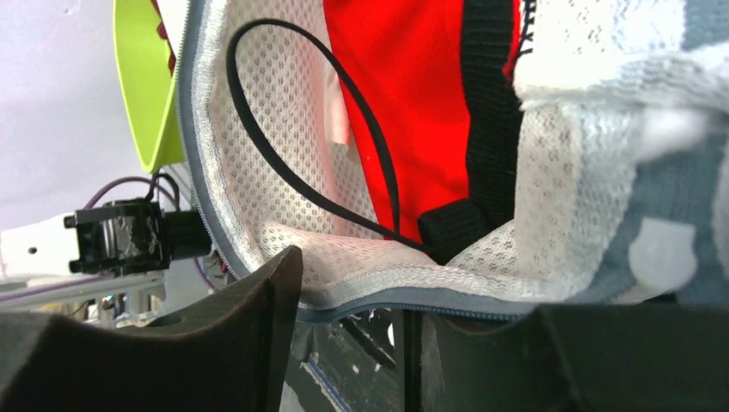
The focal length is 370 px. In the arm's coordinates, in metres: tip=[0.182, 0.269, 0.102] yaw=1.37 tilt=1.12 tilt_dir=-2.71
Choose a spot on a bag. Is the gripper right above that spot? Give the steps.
Bag: at (614, 236)
Spot straight below the gripper: (344, 252)
Gap right in the picture ≈ 0.093 m
Gap up in the picture ≈ 0.017 m
Picture right, in the arm's axes = (cos(yaw), sin(yaw)) = (cos(1.37), sin(1.37)) = (0.199, 0.980)
Picture up, in the arm's axes = (-sin(yaw), cos(yaw)) = (-0.980, 0.199)
Move = gap right × picture right + gap up × picture up = 0.093 × (0.199, 0.980) + 0.017 × (-0.980, 0.199) = (0.002, 0.095) m
Target = tip + move = (0.182, 0.269) + (0.002, 0.095) = (0.184, 0.364) m
Length of the move = √(0.002² + 0.095²) = 0.095 m
Lined up (within 0.02 m)? 0.095 ≥ 0.02, so no
